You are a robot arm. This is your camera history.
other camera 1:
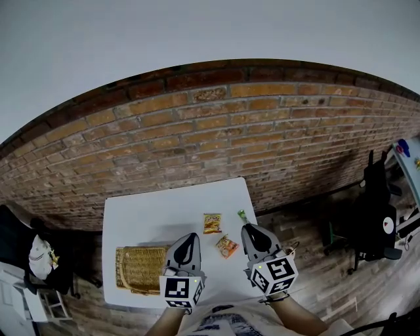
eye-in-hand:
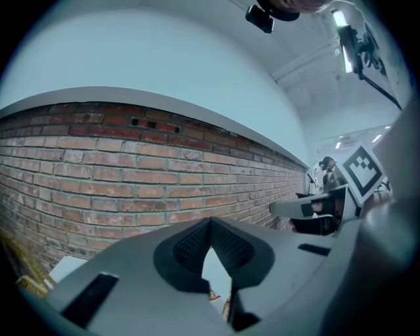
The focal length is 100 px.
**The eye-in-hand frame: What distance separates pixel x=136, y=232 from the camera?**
12.2in.

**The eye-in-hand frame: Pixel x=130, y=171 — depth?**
13.0in.

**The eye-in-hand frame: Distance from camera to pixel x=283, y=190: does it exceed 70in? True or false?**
False.

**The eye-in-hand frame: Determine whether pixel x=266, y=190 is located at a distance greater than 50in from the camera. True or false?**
False.

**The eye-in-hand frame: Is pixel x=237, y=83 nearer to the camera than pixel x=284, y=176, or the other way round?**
Pixel x=237, y=83.

